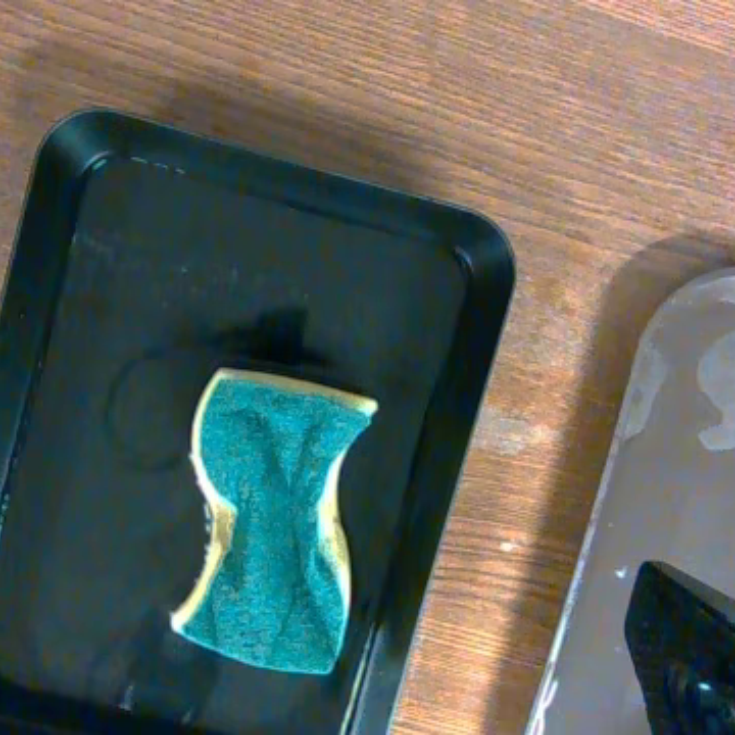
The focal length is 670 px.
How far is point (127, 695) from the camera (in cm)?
30.1
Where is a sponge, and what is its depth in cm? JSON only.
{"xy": [278, 425], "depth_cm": 26.3}
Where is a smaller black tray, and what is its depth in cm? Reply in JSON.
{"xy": [211, 256], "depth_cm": 29.2}
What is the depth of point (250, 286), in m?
0.294
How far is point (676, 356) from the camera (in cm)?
30.2
